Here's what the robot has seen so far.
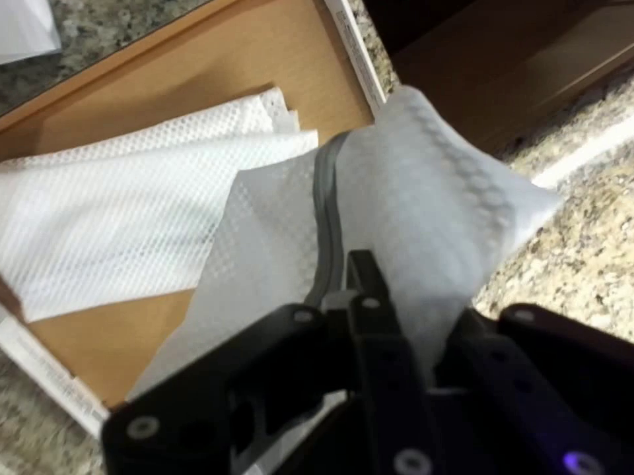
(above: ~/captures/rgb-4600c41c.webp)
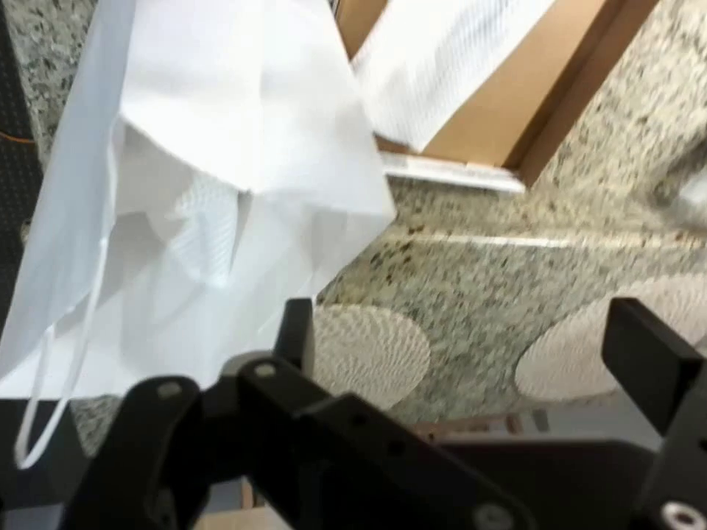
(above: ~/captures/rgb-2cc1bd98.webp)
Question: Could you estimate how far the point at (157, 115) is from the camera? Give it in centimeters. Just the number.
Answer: 21.1

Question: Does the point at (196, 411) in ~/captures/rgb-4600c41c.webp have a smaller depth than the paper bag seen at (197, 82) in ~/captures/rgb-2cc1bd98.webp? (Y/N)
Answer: Y

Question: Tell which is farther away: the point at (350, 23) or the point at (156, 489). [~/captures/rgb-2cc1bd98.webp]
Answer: point at (350, 23)

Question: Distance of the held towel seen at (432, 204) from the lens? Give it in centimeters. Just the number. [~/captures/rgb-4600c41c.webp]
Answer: 14.4

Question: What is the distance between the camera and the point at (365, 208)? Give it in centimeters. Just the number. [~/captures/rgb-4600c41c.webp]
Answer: 17.1

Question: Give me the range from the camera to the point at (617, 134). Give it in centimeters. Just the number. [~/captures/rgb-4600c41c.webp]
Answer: 53.9

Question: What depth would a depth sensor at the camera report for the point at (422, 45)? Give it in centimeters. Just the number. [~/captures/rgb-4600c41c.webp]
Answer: 111.9

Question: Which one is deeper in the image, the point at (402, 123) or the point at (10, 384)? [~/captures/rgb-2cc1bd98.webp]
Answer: point at (402, 123)

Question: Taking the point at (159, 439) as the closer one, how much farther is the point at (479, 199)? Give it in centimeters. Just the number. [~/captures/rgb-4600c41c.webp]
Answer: 5.6

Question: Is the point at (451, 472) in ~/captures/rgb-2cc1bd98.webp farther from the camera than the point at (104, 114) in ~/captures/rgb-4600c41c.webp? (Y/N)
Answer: N

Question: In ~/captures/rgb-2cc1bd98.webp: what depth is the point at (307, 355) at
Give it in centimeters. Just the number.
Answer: 13.3

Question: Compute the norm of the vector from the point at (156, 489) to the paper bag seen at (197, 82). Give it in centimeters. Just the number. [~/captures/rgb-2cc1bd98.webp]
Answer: 19.4

